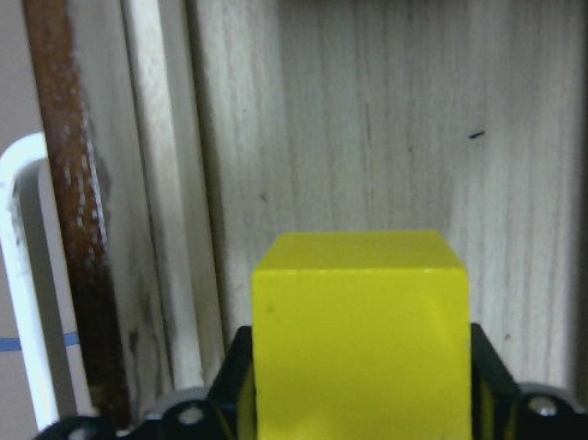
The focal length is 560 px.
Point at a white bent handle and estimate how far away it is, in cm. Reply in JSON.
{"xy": [15, 182], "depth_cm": 15.3}
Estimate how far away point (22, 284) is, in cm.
16.0
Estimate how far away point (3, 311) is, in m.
0.318
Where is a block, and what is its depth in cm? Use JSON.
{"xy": [361, 313], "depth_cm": 12.7}
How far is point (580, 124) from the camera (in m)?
0.188
